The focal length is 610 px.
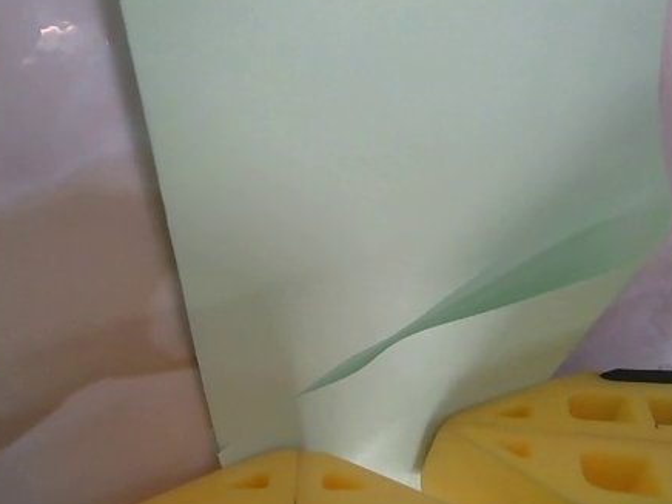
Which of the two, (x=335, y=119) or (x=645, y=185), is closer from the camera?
(x=335, y=119)

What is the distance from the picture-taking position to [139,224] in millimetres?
65

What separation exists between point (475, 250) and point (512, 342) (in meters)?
0.03

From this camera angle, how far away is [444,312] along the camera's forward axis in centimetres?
10.2

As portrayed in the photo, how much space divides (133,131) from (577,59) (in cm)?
7.3

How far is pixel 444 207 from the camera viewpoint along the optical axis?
93 mm

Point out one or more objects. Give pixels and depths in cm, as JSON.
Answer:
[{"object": "paper", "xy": [393, 116], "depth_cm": 8.1}]

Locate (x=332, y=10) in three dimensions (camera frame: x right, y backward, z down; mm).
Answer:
(-1, -70, -28)

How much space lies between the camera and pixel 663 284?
0.486ft

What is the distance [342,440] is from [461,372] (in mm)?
26

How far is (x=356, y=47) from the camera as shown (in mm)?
74

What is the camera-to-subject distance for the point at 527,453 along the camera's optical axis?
92 millimetres

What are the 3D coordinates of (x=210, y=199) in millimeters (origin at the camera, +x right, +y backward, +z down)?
(-14, -69, -6)

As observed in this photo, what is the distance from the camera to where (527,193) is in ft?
0.34

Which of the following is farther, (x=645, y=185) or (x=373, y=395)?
(x=645, y=185)

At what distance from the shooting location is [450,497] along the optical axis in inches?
3.87

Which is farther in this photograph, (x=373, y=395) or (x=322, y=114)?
(x=373, y=395)

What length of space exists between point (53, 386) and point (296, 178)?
0.123 feet
